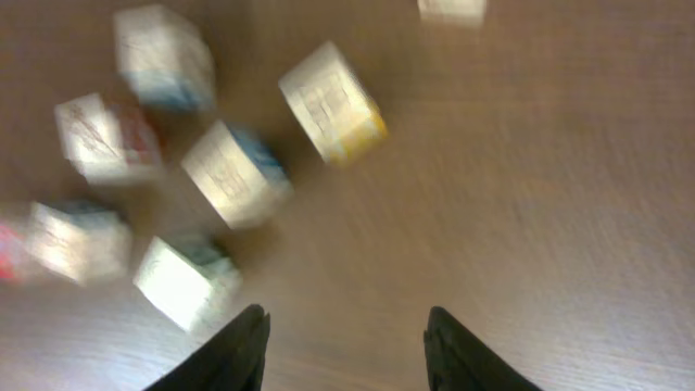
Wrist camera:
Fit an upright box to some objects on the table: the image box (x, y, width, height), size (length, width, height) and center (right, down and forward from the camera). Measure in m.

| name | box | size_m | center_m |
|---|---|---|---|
| white cube | [279, 42, 108, 121] | [0.058, 0.032, 0.032] | [-0.009, -0.047, 0.165] |
| white cube | [182, 121, 110, 107] | [0.061, 0.041, 0.031] | [-0.061, -0.015, 0.180] |
| white cube | [115, 5, 99, 105] | [0.080, 0.047, 0.032] | [-0.114, -0.078, 0.191] |
| white cube | [55, 93, 107, 92] | [0.058, 0.055, 0.031] | [-0.145, -0.035, 0.200] |

